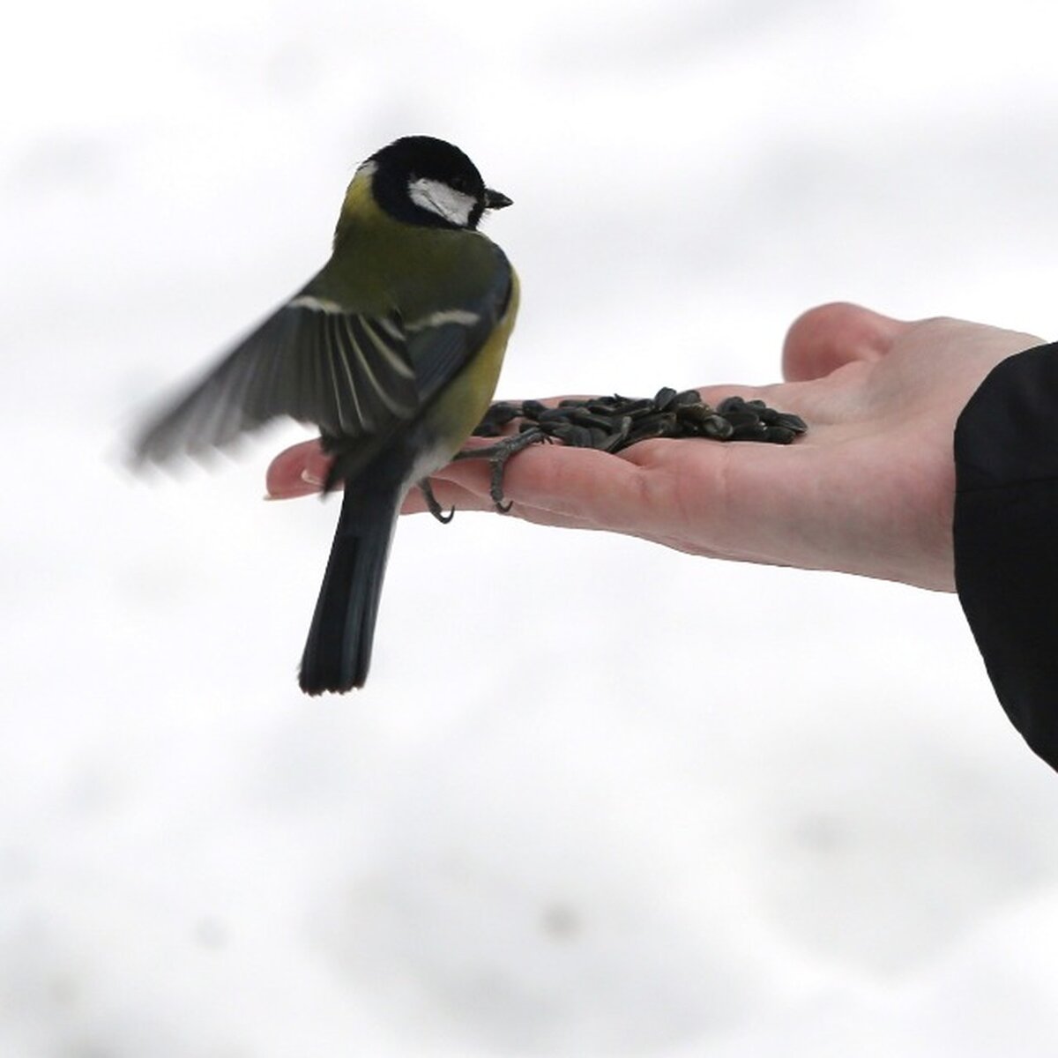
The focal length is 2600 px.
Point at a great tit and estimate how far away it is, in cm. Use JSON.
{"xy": [372, 368], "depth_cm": 58.5}
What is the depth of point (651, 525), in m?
0.585
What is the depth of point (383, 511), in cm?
59.3
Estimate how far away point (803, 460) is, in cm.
57.3
